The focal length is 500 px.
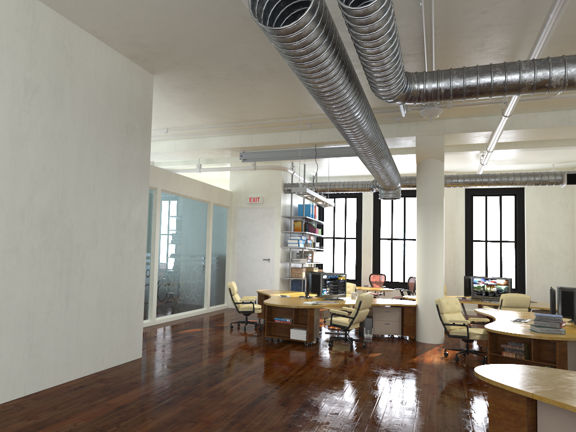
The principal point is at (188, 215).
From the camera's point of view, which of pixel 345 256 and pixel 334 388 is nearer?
pixel 334 388

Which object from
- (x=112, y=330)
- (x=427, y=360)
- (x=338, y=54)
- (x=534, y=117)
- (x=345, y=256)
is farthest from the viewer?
(x=345, y=256)

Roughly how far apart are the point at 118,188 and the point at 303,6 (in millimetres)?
3689

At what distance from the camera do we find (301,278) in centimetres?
1433

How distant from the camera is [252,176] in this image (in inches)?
590

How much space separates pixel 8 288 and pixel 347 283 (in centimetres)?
926

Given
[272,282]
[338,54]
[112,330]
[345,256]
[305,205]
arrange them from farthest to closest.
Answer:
1. [345,256]
2. [305,205]
3. [272,282]
4. [112,330]
5. [338,54]

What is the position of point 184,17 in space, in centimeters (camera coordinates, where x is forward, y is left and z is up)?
(596, 4, 237)

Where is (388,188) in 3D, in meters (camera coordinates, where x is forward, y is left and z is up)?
(11.99, -4.81, 0.66)

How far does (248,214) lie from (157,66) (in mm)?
8053

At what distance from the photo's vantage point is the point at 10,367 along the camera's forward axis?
5.31 metres

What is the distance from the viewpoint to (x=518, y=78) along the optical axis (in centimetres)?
497

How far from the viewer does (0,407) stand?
508 cm

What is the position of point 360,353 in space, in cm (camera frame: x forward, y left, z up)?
(862, -298, -238)

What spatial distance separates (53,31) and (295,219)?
11.0m

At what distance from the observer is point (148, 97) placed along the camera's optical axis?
7826 mm

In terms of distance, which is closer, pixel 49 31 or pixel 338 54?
pixel 338 54

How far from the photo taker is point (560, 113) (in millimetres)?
9020

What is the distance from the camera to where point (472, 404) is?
19.1 ft

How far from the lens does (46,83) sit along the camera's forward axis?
580 centimetres

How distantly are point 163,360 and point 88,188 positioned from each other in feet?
9.49

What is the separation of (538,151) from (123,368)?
458 inches

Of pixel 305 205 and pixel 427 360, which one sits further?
pixel 305 205
